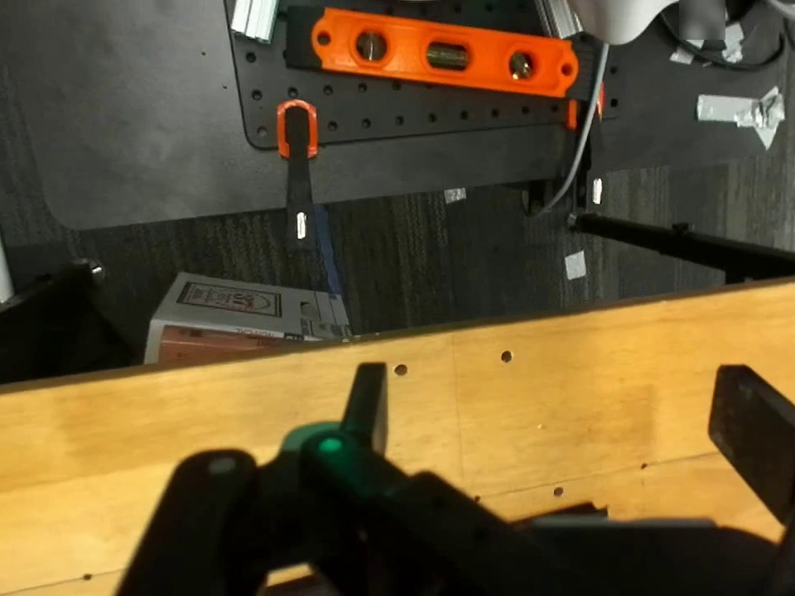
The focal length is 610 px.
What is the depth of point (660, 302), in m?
0.47
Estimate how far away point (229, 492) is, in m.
0.10
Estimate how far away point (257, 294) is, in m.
1.19
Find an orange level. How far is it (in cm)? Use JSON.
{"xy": [340, 40], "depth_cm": 42.7}
